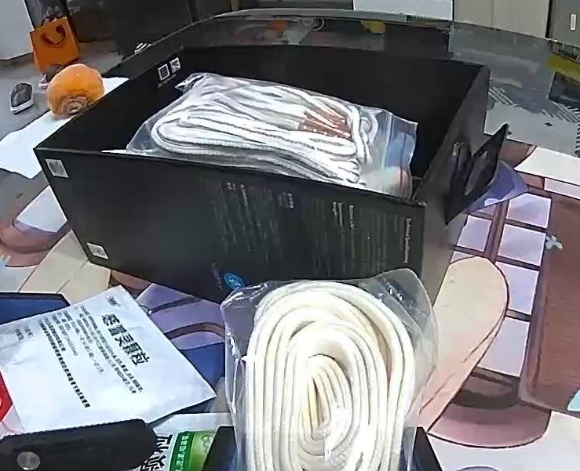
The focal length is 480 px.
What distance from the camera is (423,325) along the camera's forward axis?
132mm

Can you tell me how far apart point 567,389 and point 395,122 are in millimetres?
134

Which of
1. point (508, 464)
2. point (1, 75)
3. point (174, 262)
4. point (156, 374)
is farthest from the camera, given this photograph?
point (1, 75)

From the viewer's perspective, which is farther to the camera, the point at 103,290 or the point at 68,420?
the point at 103,290

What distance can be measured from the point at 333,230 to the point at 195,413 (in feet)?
0.258

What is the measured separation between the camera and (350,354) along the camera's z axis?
11.9 cm

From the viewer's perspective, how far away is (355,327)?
0.124 meters

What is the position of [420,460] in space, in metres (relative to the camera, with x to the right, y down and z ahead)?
(0.029, 0.050, 0.097)

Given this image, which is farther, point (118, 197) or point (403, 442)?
point (118, 197)

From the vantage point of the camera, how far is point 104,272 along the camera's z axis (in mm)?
224

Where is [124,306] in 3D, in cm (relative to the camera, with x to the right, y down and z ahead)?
(-6.8, 2.7, 18.8)

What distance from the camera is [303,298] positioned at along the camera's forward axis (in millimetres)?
129

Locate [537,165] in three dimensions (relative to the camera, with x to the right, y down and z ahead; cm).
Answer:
(13.8, -4.4, 24.7)

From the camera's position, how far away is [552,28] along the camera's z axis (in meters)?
1.169

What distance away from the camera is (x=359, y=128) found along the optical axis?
19.5cm

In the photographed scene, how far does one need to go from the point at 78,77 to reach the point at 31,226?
0.618 feet

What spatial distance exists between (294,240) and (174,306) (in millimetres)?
76

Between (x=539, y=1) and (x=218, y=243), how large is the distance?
139.9cm

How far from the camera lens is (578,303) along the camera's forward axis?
17.1 centimetres

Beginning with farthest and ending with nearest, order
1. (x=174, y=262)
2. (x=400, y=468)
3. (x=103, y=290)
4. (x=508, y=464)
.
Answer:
(x=103, y=290) > (x=174, y=262) > (x=508, y=464) > (x=400, y=468)

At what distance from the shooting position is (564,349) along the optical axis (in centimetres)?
15.5

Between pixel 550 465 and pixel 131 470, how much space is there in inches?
5.48
